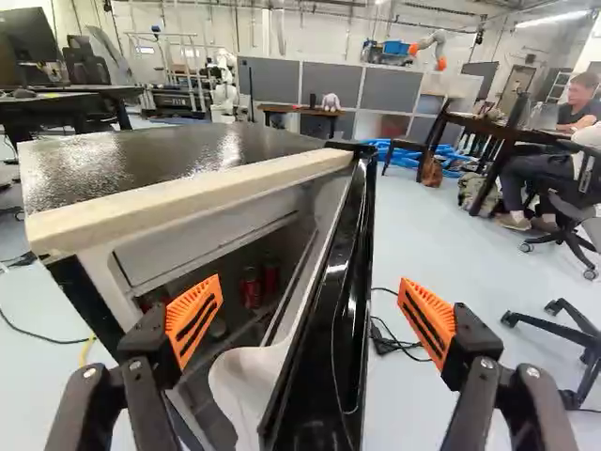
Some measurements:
<question>Tell me the distance from the camera to the pale strip at (188,197). Report lengths in m. Use a full sentence.</question>
<answer>From where the picture was taken, the pale strip at (188,197) is about 0.22 metres away.</answer>
<question>How far into the scene is point (429,149), counting from the camera? Report lengths in m. Use a full sentence.</question>
<answer>Judging by eye, point (429,149) is 2.72 metres from the camera.</answer>
<question>Of point (330,15) and point (270,259), which one is farther from the camera? Use a full sentence.</question>
<answer>Ranking point (270,259) and point (330,15) by depth, the farther comes out as point (330,15).</answer>
<question>So how far is point (429,149) from the pale strip at (188,197)? Report lengths in m. Use a full sentence.</question>
<answer>Going straight from point (429,149) to the pale strip at (188,197) covers 3.12 metres.</answer>
<question>How distant is point (163,85) from point (71,165)? Report lengths in m. Use a full sentence.</question>
<answer>The vector from point (71,165) to point (163,85) has a length of 5.65 metres.</answer>
<question>Determine the distance from point (270,259) to point (330,15). Report lengths in m. Use a full sentence.</question>
<answer>The distance from point (270,259) to point (330,15) is 7.59 metres.</answer>
<question>How far off is point (552,318) from whoever took this picture? Report lengths in m. Use a full sentence.</question>
<answer>Measured from the camera, point (552,318) is 1.15 metres away.</answer>
